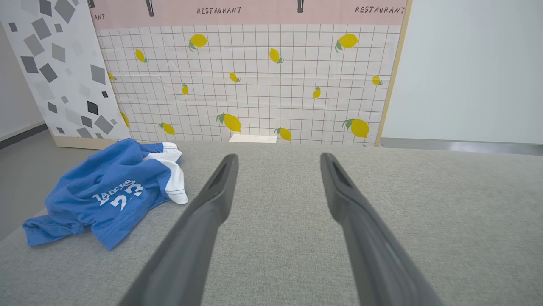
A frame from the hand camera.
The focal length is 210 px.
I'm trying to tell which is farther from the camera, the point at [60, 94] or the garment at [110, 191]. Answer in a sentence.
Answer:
I'd go with the point at [60, 94].
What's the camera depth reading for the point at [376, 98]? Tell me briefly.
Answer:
Approximately 0.843 m.
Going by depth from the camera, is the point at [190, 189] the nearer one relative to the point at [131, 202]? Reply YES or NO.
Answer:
NO.
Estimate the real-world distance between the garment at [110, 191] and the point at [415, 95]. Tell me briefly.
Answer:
Looks like 1.178 m.
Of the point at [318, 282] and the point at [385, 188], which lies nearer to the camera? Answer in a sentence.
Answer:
That's the point at [318, 282].
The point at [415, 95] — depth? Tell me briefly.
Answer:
Somewhere near 0.960 m.
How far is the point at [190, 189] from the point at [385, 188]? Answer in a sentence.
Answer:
That's roughly 0.294 m.
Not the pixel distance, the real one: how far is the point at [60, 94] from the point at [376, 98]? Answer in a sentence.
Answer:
I get 1.521 m.
